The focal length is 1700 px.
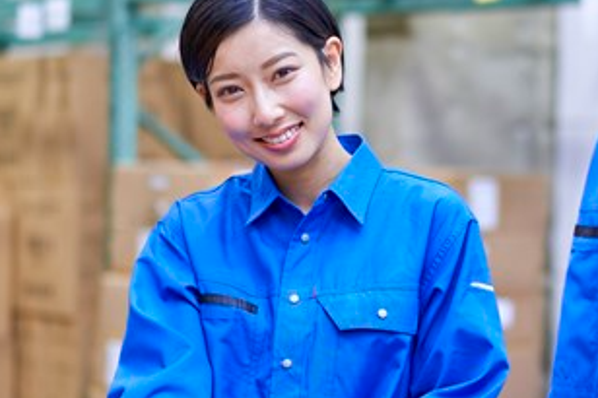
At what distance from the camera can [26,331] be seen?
710 cm

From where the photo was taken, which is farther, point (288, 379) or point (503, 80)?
point (503, 80)

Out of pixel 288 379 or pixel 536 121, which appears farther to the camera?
pixel 536 121

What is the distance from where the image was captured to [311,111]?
214cm

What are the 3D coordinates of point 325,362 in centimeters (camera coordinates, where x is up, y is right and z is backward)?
(-20, 3, -212)

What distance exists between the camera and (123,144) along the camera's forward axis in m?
6.11

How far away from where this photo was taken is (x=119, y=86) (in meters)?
6.07

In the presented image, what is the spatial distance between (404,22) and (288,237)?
390 cm

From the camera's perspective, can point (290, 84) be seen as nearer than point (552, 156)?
Yes

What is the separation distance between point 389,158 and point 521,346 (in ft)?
3.04

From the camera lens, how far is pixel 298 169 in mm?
2183

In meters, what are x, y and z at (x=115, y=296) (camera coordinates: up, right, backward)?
(-0.32, -0.61, -5.69)

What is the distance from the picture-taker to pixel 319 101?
2.16m

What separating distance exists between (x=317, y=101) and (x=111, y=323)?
365 centimetres

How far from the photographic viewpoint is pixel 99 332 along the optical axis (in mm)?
6164

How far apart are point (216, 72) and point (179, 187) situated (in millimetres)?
3544

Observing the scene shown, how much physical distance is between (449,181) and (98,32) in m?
2.68

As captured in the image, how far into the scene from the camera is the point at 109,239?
19.3 feet

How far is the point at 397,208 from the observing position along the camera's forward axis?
218 centimetres

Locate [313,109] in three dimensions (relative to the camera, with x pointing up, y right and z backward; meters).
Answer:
(0.11, 0.02, -2.15)

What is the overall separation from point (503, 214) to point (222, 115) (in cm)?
331
